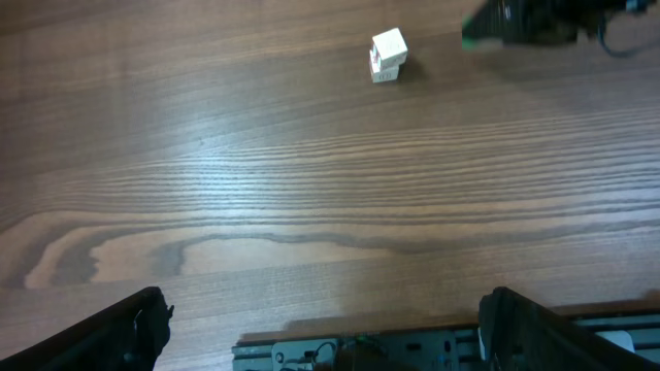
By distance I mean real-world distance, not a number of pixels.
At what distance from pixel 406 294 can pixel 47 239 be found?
1.557 ft

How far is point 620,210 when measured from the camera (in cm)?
37.2

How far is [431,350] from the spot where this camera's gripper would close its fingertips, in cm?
30.6

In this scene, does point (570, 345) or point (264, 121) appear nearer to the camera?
point (570, 345)

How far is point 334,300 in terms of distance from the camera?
0.395 metres

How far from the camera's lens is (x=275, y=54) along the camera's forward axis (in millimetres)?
441

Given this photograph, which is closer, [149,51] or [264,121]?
[264,121]

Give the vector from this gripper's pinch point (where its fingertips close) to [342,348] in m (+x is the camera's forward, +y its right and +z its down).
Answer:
(0.265, 0.014, 0.142)

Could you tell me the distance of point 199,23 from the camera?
1.511 ft

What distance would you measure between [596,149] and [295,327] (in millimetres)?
408

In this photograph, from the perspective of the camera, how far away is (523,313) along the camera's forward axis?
3.09 inches

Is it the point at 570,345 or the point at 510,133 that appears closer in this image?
the point at 570,345

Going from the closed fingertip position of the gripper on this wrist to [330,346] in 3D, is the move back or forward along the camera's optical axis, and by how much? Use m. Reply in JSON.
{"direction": "forward", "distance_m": 0.267}

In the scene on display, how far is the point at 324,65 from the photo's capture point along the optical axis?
0.432m

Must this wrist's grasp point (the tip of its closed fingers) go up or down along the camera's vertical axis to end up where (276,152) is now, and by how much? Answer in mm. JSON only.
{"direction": "up", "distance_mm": 77}

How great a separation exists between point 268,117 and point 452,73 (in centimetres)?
23.7

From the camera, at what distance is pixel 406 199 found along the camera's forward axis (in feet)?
1.311

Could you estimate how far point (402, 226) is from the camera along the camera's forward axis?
0.396 m

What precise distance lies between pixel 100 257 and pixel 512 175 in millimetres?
526

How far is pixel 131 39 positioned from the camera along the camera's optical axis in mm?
470

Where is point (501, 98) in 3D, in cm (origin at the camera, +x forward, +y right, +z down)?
(40.2, 20.7, -10.7)

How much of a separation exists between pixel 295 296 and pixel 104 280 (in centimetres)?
25.2

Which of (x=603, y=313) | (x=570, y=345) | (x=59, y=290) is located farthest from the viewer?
(x=59, y=290)

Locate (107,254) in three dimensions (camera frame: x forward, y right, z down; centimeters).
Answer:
(43.3, -29.1, 8.8)

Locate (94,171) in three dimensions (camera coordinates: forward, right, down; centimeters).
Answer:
(44.9, -32.0, -2.0)

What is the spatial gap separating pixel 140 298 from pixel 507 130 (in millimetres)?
417

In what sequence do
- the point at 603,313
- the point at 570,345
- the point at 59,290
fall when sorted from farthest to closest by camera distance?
1. the point at 59,290
2. the point at 603,313
3. the point at 570,345
